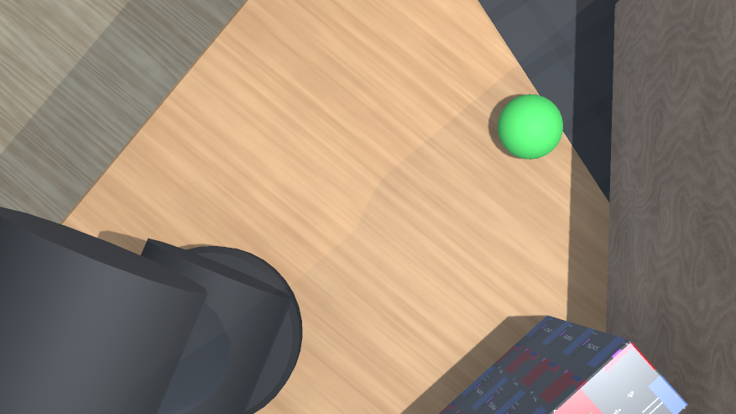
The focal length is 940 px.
Query: What is the distance between the camera and the ball at (529, 126)? Report lengths in centimeters.
Result: 55.9
Query: Determine the distance from the spot at (16, 205) to the ball at (529, 126). Report lengths in centimeters.
Result: 109.6
Query: Of the spot at (396, 349) and the spot at (555, 346), which lies nearer to the camera?
Result: spot at (555, 346)
Query: What is the depth value of the spot at (465, 0)? Report lengths in centimeters.
Result: 60.3
